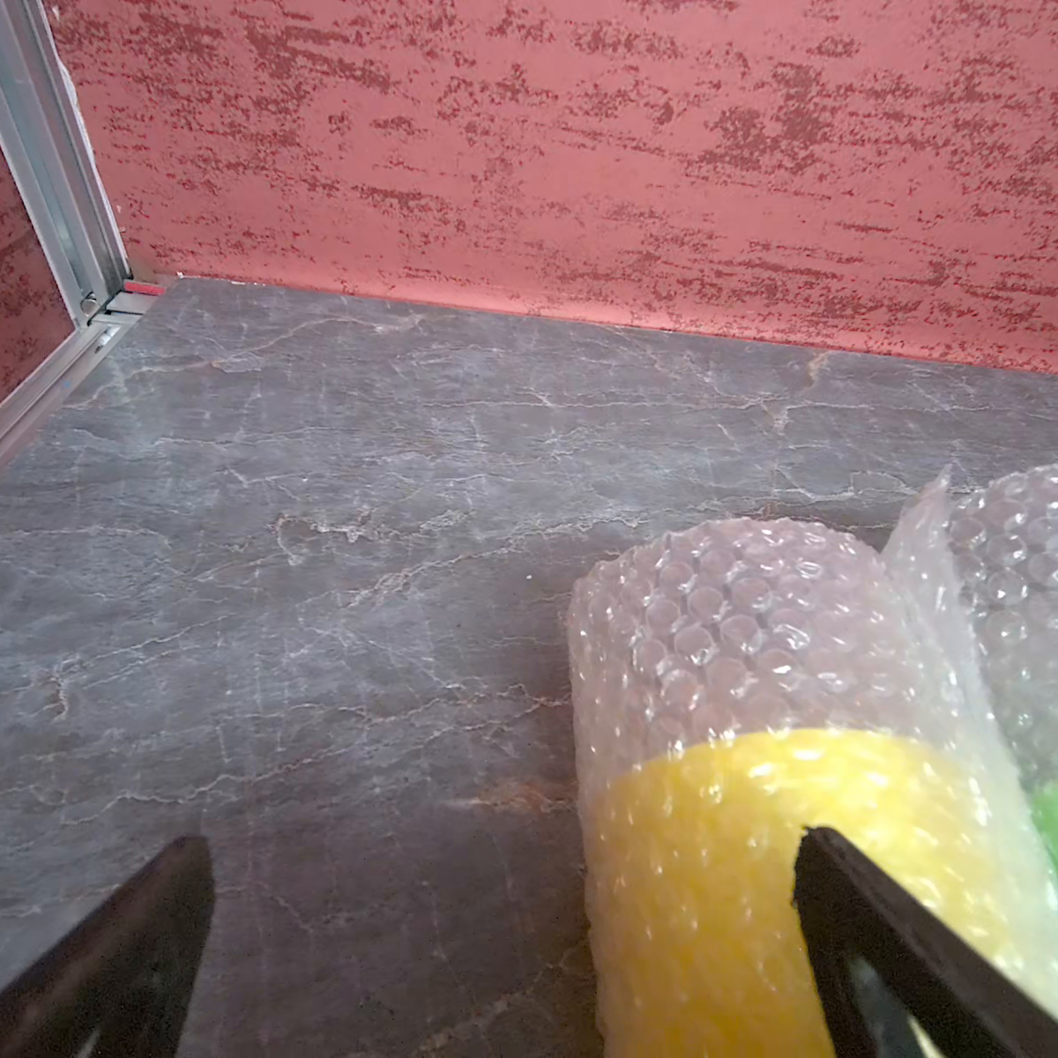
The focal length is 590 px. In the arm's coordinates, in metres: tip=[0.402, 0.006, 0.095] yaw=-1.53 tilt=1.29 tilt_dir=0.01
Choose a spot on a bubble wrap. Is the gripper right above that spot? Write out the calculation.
Bubble wrap: at (766, 689)
Going straight down, the gripper lands at: (473, 988)
Offset right in the image ≈ 0.054 m
Offset up in the image ≈ 0.032 m
Image right, in the arm's axes = (cos(yaw), sin(yaw)) = (cos(-1.53), sin(-1.53)) = (0.041, -0.999)
Image up, in the arm's axes = (-sin(yaw), cos(yaw)) = (0.999, 0.041)
Move = offset right × image right + offset up × image up = 0.054 × (0.041, -0.999) + 0.032 × (0.999, 0.041) = (0.034, -0.053) m
Goal = tip + move = (0.402, 0.006) + (0.034, -0.053) = (0.436, -0.047) m
Length of the move = √(0.034² + (-0.053)²) = 0.063 m
Lined up (within 0.02 m)? 0.063 ≥ 0.02, so no
